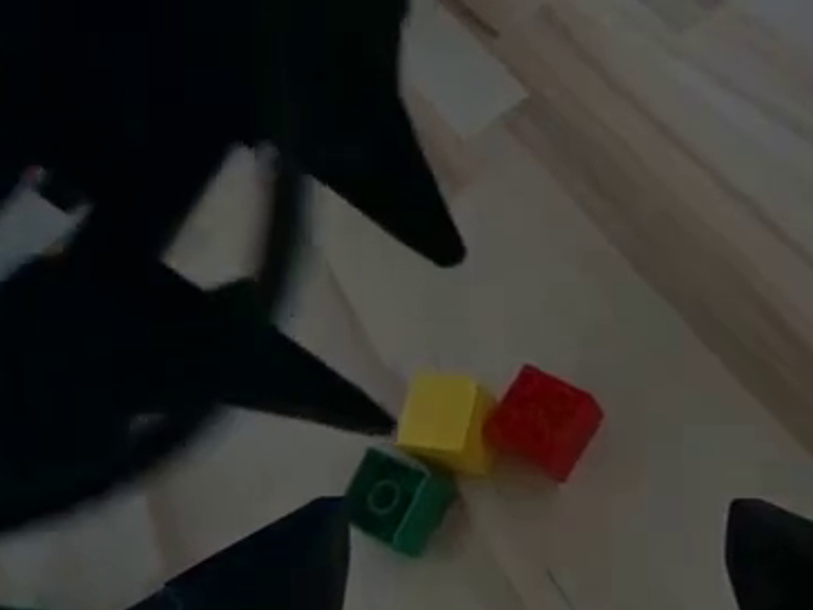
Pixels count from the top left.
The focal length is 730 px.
To nest the green brick at (403, 494) onto the small red brick at (546, 418), which horizontal direction must the green brick at (403, 494) move as the camera sees it: right or left? Answer in JSON. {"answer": "right"}
In Hebrew reading order, which of the small red brick at (546, 418) or the green brick at (403, 494) would be read last? Answer in JSON. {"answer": "the green brick"}
